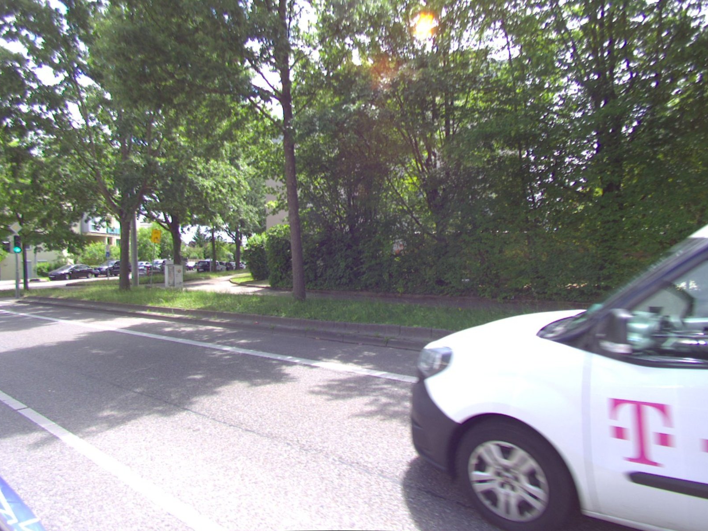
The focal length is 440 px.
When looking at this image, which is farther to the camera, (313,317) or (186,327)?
(186,327)

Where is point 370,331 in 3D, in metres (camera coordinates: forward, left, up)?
(8.48, -0.31, -1.23)

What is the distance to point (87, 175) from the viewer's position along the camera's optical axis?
19.1 metres

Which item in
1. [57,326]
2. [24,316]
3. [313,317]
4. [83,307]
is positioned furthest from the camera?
[83,307]

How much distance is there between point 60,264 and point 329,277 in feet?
158

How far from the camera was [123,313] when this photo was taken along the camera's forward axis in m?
14.6

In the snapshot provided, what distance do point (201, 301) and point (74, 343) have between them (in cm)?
527

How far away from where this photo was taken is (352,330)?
28.7ft

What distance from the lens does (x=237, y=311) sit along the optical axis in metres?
11.5

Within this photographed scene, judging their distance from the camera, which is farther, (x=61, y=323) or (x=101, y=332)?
(x=61, y=323)

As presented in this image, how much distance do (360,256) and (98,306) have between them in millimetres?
10182

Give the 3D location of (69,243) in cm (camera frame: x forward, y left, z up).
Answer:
(2733, 1792, 134)

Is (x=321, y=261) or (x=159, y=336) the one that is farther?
(x=321, y=261)

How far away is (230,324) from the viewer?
36.2ft

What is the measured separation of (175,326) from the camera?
11774mm

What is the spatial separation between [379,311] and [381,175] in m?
5.32

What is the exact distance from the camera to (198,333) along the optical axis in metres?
10.3

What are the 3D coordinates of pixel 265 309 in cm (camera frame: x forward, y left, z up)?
(1148, 232, -113)

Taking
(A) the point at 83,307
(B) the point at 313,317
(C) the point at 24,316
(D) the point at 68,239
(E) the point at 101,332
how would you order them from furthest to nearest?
(D) the point at 68,239 → (A) the point at 83,307 → (C) the point at 24,316 → (E) the point at 101,332 → (B) the point at 313,317

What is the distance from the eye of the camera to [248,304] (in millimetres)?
12461

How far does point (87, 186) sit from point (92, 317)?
6.96 m

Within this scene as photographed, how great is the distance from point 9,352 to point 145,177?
10.3 metres

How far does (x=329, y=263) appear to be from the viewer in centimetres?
1692
